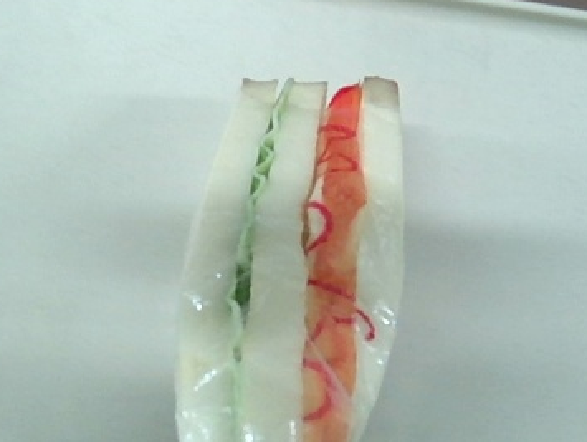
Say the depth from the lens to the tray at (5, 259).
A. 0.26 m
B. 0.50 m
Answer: A
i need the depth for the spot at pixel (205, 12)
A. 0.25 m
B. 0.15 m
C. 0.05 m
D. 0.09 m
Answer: A
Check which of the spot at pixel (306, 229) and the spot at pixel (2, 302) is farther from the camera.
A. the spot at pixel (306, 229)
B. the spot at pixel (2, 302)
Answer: B
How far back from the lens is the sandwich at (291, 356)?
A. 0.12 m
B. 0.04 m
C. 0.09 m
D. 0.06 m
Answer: A
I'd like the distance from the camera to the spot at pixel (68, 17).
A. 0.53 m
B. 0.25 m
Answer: B
